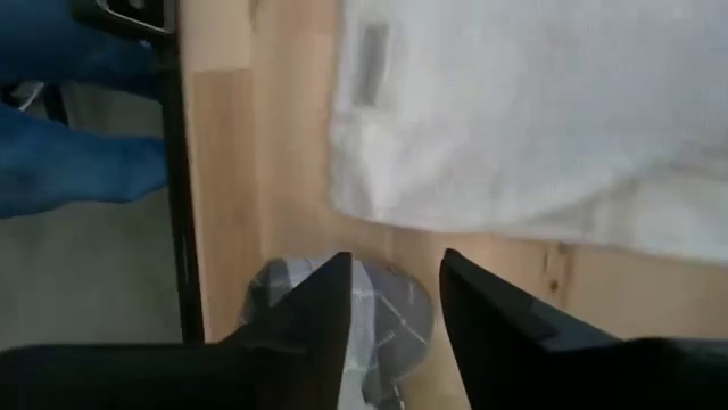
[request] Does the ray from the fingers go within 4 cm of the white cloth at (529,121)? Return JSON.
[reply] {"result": false}
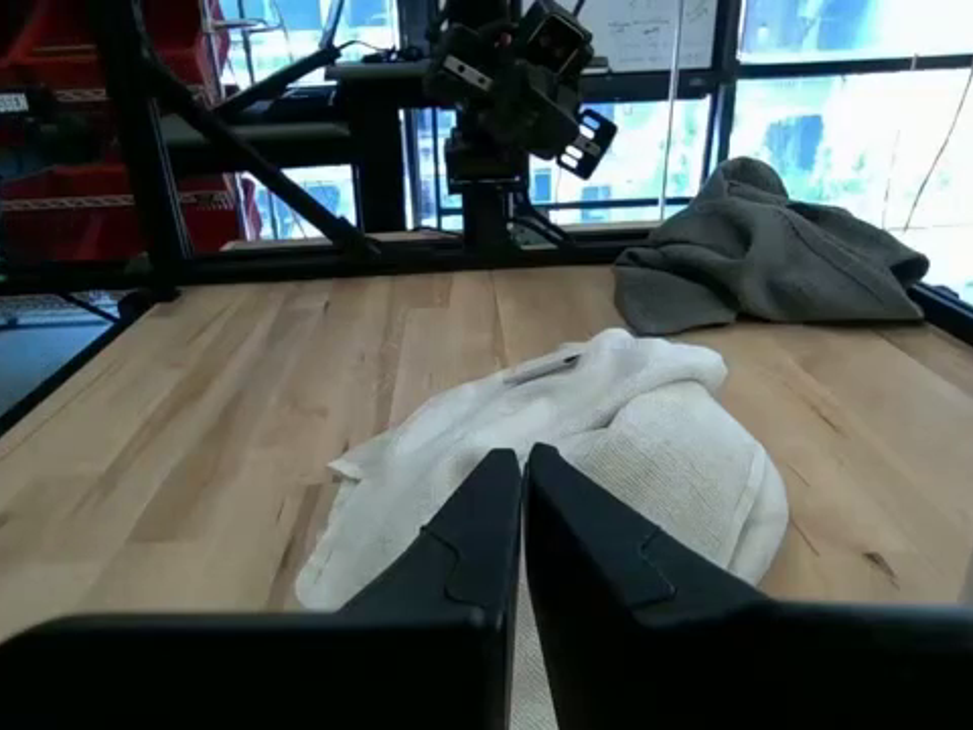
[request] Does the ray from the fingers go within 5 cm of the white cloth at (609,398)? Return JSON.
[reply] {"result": false}
